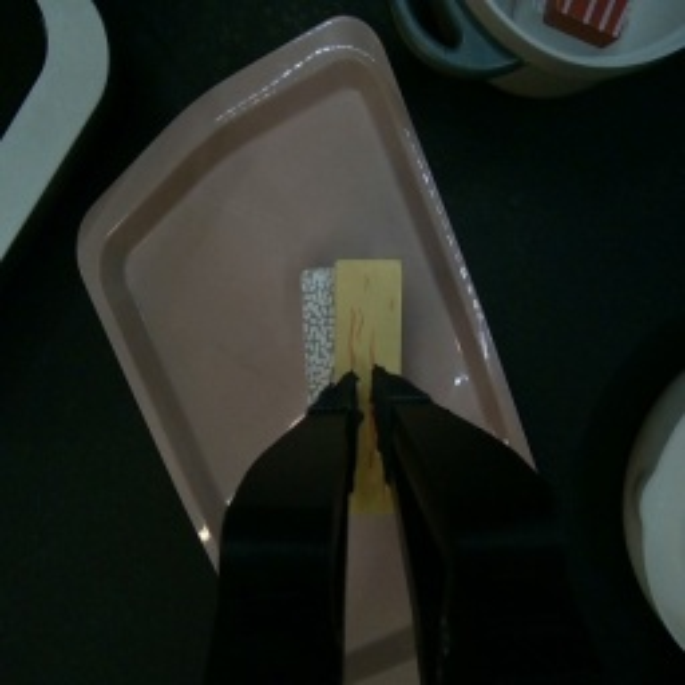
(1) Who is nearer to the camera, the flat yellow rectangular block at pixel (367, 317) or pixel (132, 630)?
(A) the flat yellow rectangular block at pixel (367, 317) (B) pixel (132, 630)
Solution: (A) the flat yellow rectangular block at pixel (367, 317)
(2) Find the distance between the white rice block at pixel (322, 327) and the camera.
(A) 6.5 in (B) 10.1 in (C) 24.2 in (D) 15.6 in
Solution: (A) 6.5 in
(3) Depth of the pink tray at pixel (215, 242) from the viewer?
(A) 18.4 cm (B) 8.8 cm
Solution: (A) 18.4 cm
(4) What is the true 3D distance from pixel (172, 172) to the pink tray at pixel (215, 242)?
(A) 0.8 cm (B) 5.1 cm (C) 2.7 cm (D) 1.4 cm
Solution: (C) 2.7 cm
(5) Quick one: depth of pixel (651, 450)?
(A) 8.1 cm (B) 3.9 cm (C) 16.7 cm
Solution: (C) 16.7 cm
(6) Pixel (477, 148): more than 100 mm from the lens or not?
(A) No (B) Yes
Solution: (B) Yes
